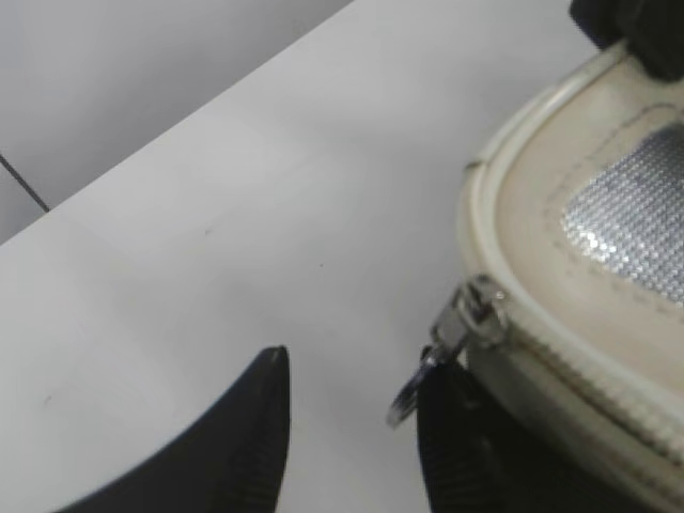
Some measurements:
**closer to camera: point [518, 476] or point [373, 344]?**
point [518, 476]

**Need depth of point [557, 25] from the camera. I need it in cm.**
37.4 centimetres

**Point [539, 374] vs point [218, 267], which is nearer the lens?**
point [539, 374]

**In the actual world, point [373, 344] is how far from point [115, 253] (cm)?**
15.9 centimetres

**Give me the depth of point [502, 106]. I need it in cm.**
33.0 centimetres

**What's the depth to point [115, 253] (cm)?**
29.9 centimetres

